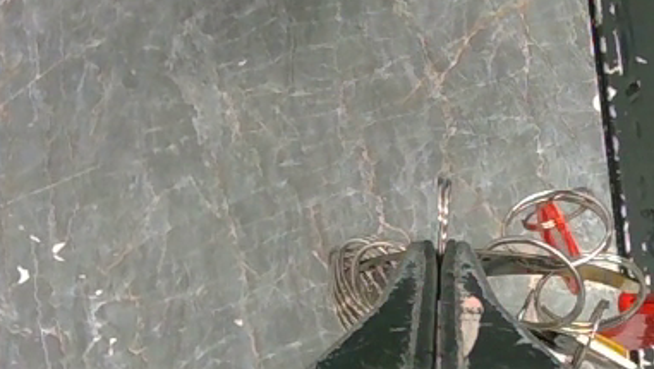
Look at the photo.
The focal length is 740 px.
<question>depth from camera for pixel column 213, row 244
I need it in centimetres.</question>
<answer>45</answer>
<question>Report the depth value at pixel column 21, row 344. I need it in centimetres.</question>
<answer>46</answer>
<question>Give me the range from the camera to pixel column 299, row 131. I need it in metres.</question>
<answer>0.46</answer>
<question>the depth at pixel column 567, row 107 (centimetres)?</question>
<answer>42</answer>
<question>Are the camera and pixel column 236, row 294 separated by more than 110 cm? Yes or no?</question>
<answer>no</answer>
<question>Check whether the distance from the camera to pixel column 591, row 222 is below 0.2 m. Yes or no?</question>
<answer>no</answer>
